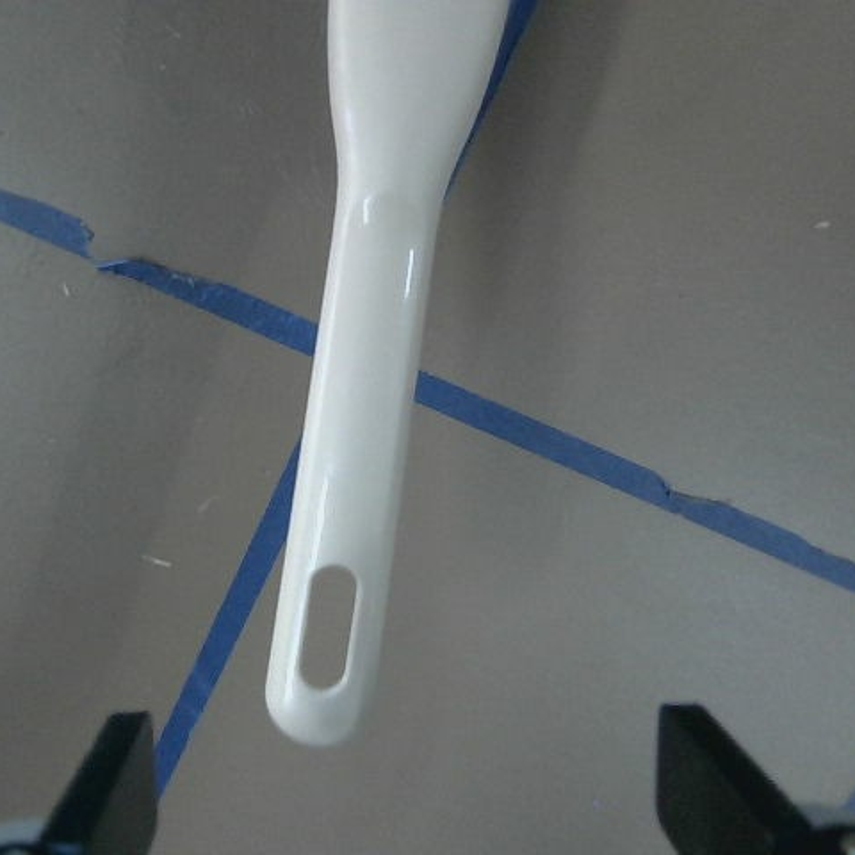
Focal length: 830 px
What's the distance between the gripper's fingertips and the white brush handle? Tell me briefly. Roughly 5.3 in.
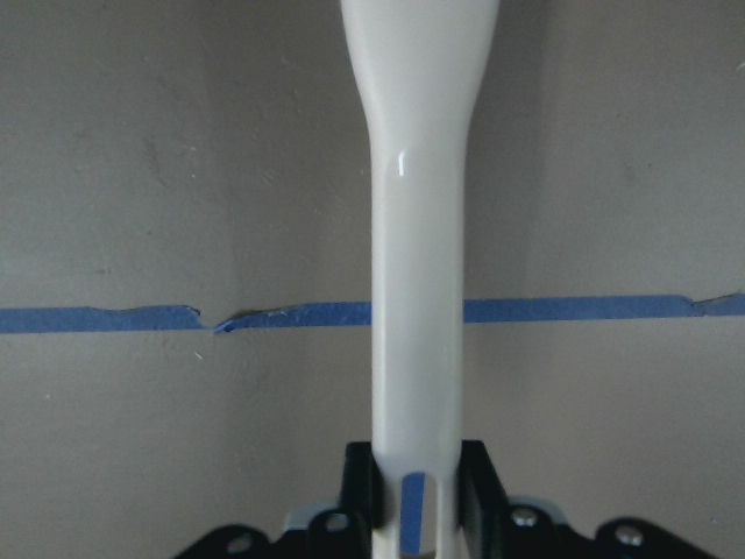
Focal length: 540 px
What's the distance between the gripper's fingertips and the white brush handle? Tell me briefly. Roughly 4.6 in.
